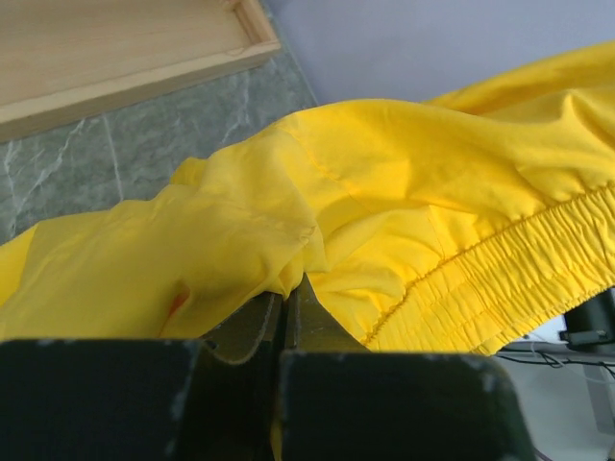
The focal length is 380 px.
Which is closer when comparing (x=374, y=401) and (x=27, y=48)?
(x=374, y=401)

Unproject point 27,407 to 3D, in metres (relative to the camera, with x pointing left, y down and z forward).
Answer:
(0.022, 0.014, 0.030)

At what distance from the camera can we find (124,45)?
48.9 cm

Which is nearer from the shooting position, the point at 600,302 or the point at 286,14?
the point at 600,302

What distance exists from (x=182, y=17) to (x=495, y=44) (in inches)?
18.48

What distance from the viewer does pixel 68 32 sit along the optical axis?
0.446m

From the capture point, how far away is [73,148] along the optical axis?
16.94 inches

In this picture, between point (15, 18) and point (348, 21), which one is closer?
point (15, 18)

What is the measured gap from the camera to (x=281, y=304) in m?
0.104

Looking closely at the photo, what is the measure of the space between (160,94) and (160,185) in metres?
0.127

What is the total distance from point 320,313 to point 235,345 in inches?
1.09

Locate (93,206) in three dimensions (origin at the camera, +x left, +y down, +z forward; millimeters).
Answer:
(245, -31, 431)

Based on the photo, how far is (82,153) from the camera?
43.6 centimetres

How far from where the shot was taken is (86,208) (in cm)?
42.6

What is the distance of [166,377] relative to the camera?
0.104 feet

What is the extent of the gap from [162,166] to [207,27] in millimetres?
251

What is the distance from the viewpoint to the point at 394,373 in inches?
1.25

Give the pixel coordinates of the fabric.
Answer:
(404, 221)
